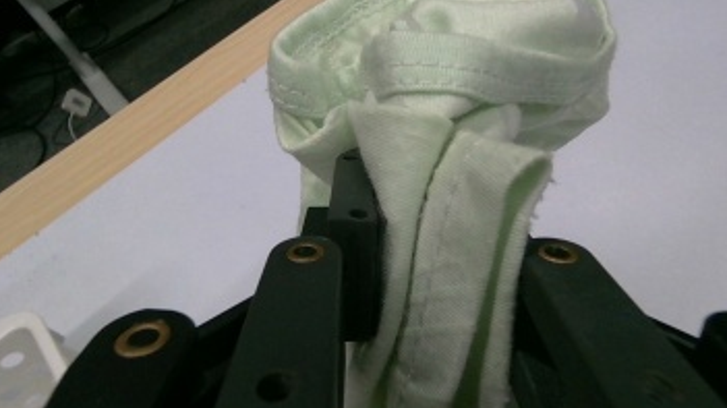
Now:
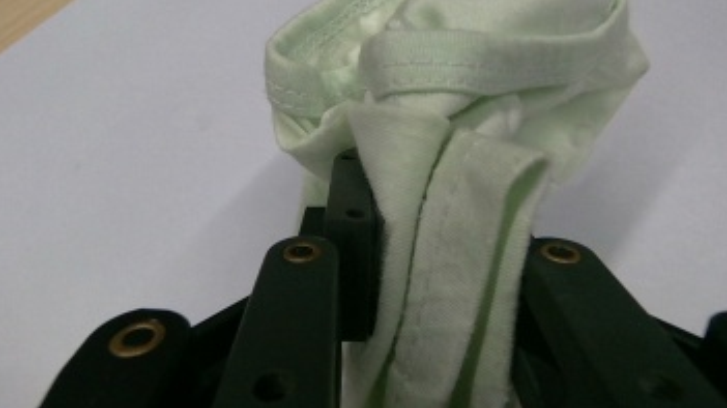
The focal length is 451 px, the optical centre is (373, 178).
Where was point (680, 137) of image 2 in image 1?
[653, 194]
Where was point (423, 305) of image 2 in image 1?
moved
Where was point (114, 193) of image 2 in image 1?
[272, 224]
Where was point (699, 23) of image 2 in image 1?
[666, 119]
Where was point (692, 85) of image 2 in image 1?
[662, 161]
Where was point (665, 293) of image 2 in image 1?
[643, 292]
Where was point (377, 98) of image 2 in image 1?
moved
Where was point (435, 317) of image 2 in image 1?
moved
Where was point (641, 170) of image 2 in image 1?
[627, 215]
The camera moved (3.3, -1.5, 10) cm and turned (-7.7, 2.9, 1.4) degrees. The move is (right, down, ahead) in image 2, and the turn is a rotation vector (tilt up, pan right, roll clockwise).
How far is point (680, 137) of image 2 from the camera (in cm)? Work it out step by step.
Same point in image 1: (653, 194)
Lens distortion: small
Corrected for the turn = (653, 194) rotated by (7.7, -2.9, -1.4) degrees = (623, 127)
Shift in x = 623 - 680 = -57 px
Pixels from centre = 623 - 373 = 250 px
Depth = (focal length * move right - pixels from centre * move ahead) / shift = (451 * 3.3 - 250 * 10) / (-57) = (1488.3 - 2500) / (-57) = -1011.7 / (-57) = 17.7 cm
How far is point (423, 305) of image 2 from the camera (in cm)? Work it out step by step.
Same point in image 1: it moved, so can't triangulate
Depth ~ 7.6 cm
